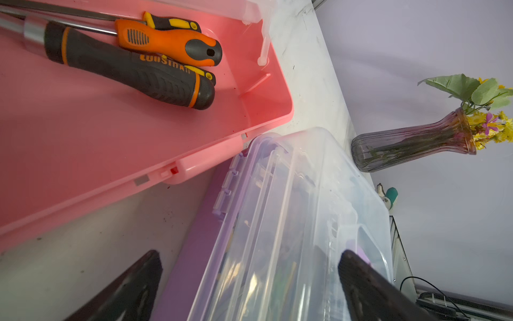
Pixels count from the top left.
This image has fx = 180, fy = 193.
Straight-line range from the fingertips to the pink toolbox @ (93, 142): 14.3 centimeters.
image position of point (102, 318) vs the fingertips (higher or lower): Lower.
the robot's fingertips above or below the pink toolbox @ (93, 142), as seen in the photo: Below.
